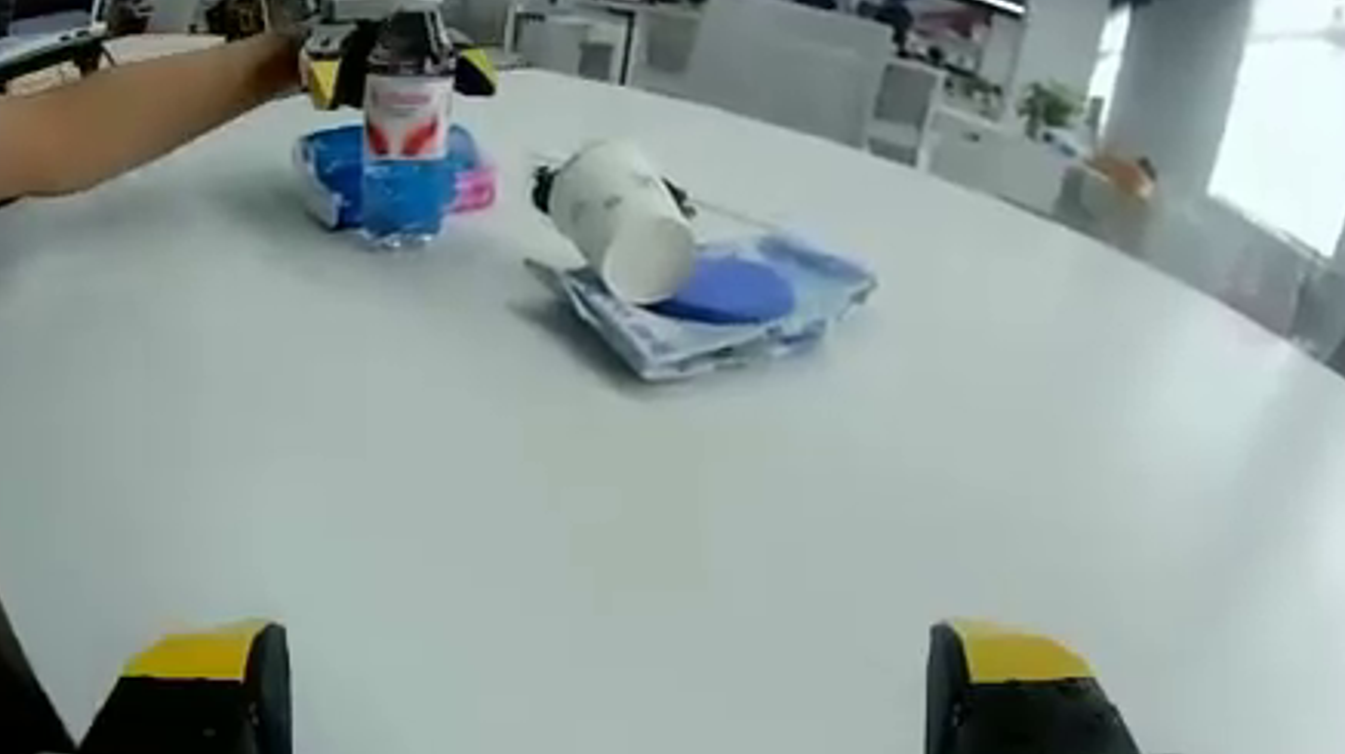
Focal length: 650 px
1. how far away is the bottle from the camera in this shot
approx. 373 mm
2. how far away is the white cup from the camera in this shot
approx. 336 mm
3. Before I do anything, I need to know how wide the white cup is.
approx. 57 mm
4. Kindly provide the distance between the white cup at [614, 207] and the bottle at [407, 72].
approx. 164 mm
